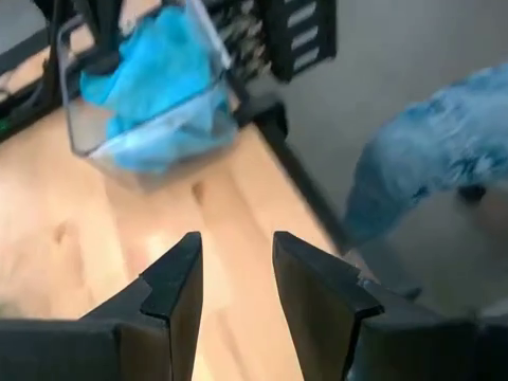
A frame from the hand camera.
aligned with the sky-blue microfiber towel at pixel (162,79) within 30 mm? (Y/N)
N.
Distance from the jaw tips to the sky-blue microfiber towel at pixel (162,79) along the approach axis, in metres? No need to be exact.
0.23
